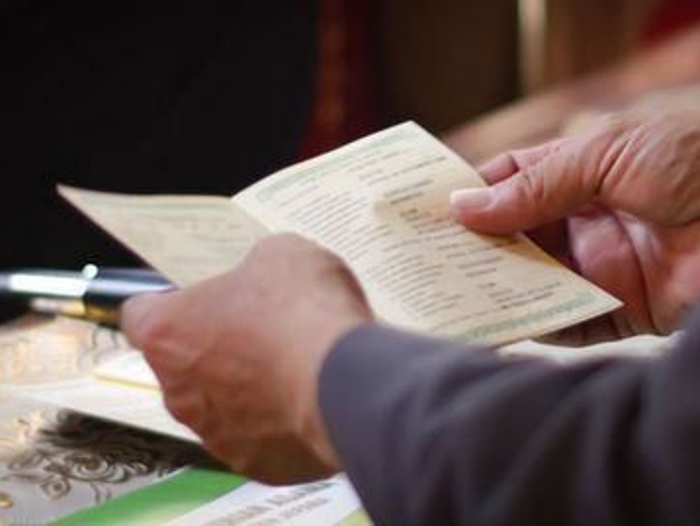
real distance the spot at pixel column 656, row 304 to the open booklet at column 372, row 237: 14 cm.
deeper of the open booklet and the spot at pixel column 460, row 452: The open booklet.
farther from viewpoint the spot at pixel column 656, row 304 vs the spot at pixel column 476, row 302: The spot at pixel column 656, row 304.
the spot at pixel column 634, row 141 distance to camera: 52 cm.
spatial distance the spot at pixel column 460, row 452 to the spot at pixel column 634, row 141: 23 cm.
